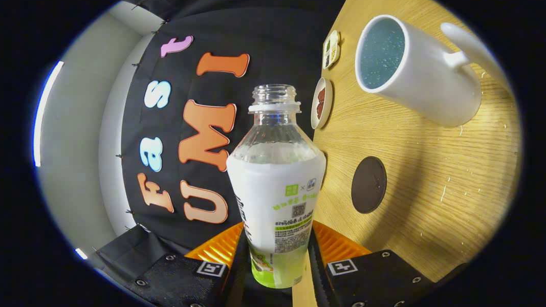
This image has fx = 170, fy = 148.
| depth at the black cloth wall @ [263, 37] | 693 millimetres. |
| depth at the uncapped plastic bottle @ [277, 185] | 78 millimetres. |
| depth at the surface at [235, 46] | 711 millimetres. |
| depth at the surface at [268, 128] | 89 millimetres. |
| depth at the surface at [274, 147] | 83 millimetres. |
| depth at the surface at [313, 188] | 87 millimetres. |
